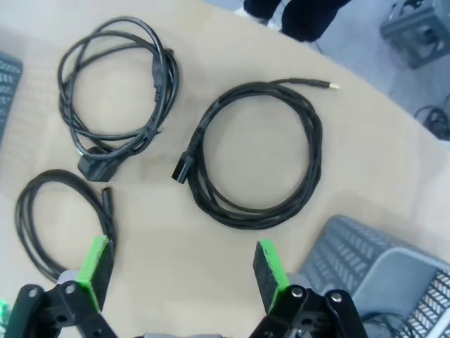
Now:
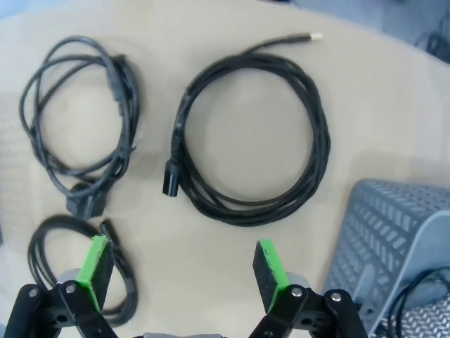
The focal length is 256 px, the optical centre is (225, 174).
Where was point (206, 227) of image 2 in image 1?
[196, 219]
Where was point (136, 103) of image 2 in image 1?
[173, 95]
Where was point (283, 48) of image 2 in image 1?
[304, 88]
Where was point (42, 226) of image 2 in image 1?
[41, 176]
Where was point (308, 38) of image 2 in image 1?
[327, 85]
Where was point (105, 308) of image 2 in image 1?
hidden
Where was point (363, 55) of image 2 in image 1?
[367, 113]
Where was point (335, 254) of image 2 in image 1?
[299, 273]
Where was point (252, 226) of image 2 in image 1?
[237, 228]
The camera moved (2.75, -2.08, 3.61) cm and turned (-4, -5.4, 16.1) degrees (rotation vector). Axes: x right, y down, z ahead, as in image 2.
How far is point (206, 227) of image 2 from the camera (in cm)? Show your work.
Same point in image 1: (196, 219)
Lens distortion: small
Without the rotation = (196, 219) rotated by (4, 5.4, -16.1) degrees = (231, 204)
Shift in x = 231 - 206 = 25 px
Pixels from centre = 231 - 225 = 6 px
Depth = (focal length * move right - pixels from centre * move ahead) / shift = (256 * 2.75 - 6 * 3.61) / 25 = (704 - 21.66) / 25 = 682.34 / 25 = 27.3 cm
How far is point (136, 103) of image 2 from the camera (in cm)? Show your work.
Same point in image 1: (173, 95)
Lens distortion: too large to triangulate
Depth by eye ~ 21.7 cm
